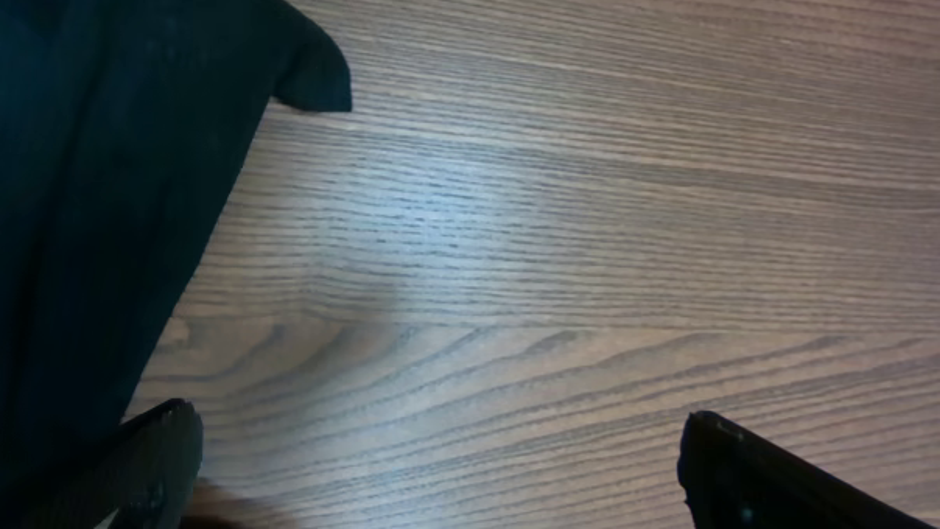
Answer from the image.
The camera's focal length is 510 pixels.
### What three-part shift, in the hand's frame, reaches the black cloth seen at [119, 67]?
125mm to the left, 51mm up and 134mm forward

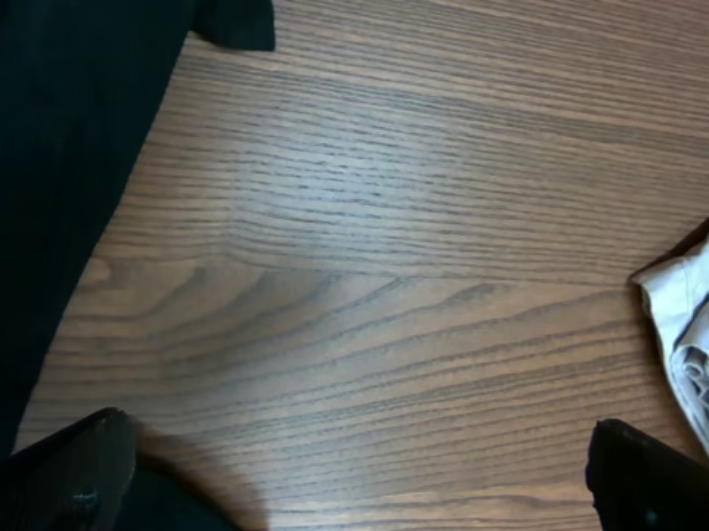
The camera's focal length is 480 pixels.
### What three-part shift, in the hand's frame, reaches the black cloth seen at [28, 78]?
125mm to the left, 57mm up and 121mm forward

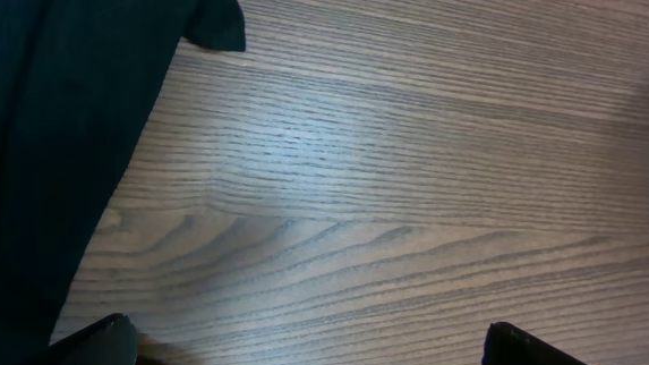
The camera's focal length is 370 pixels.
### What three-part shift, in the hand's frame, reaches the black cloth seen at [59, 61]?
125mm to the left, 57mm up and 123mm forward

